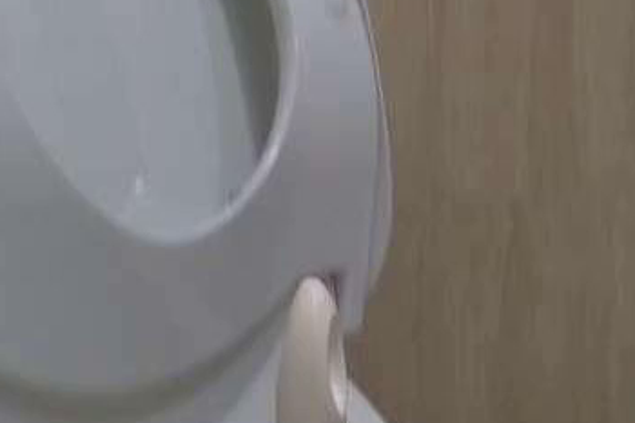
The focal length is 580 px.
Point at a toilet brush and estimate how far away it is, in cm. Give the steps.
Location: (309, 374)
Endpoints: (276, 405), (347, 405)
Span in pixels = 347 - 276 = 71 px
Actual span ≈ 2.4 cm
Depth = focal length × actual span / span in pixels = 580 × 2.4 / 71 = 19.6 cm
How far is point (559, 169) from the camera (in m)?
0.63
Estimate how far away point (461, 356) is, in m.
0.73
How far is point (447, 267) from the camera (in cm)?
73.5
